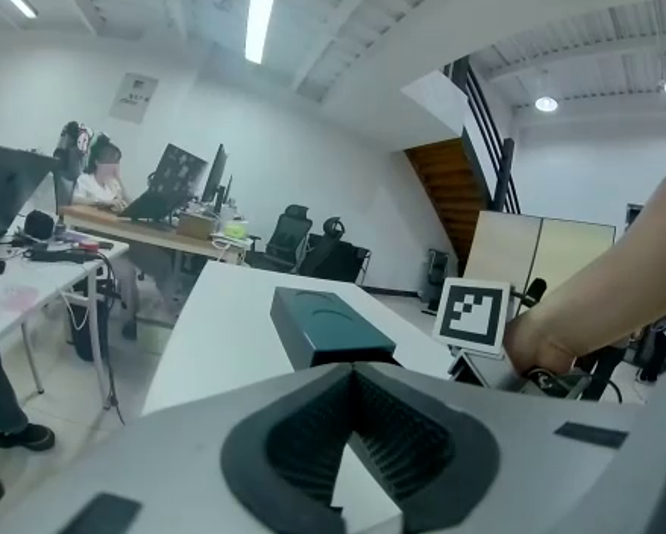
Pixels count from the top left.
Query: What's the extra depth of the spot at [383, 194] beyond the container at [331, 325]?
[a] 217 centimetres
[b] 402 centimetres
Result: [b] 402 centimetres
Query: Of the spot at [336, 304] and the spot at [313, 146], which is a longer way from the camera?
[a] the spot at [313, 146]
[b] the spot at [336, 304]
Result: [a] the spot at [313, 146]
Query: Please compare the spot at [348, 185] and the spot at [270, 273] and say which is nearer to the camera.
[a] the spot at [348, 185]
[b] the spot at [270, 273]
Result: [b] the spot at [270, 273]
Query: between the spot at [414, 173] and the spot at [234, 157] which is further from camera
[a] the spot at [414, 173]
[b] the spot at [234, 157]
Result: [a] the spot at [414, 173]
